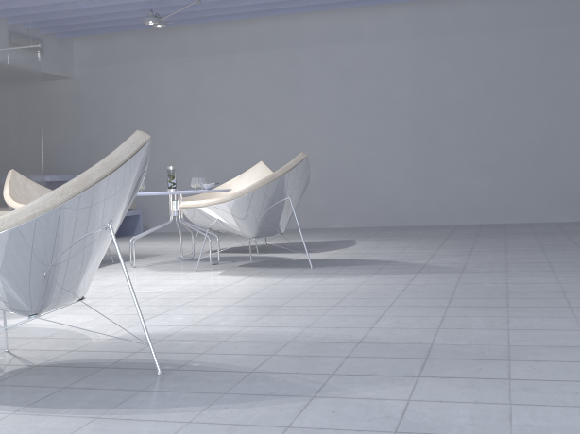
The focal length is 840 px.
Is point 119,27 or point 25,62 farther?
point 119,27

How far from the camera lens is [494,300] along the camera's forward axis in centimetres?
385

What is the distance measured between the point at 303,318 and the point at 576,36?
670 centimetres

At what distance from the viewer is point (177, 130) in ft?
33.5

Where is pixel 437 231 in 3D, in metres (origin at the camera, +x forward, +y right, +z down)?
(8.47, 1.47, 0.14)

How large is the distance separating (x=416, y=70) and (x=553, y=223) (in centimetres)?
223

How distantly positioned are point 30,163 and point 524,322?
5.76 meters

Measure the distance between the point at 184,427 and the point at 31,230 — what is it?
71 centimetres

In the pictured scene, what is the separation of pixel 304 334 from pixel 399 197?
21.5ft

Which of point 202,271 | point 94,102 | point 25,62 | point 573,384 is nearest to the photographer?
point 573,384

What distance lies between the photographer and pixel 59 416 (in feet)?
7.06

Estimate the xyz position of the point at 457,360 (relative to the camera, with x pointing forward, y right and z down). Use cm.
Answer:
(265, 52, 44)

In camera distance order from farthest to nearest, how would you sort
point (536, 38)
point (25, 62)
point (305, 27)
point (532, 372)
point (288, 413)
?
point (305, 27), point (536, 38), point (25, 62), point (532, 372), point (288, 413)

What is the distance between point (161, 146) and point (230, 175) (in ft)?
3.17

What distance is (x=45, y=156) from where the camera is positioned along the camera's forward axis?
10.7 metres

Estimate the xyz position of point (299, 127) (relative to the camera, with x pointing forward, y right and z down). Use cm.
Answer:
(984, 11, -105)

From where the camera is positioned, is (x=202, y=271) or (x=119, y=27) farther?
(x=119, y=27)

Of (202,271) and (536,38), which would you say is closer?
(202,271)

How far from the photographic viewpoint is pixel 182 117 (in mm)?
10194

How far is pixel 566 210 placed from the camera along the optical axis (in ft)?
30.1

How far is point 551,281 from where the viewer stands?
442 cm

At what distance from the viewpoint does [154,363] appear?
2751 millimetres

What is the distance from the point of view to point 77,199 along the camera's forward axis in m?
2.36
